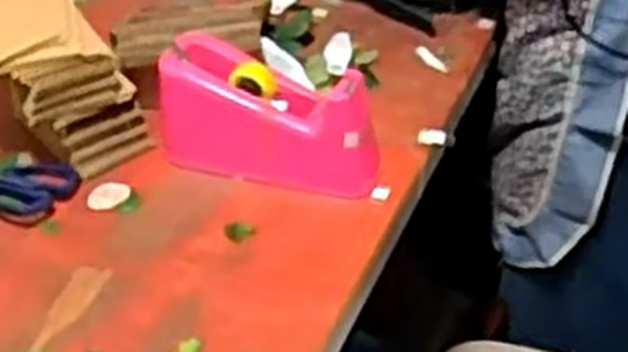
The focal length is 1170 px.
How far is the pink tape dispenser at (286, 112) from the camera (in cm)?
105.8
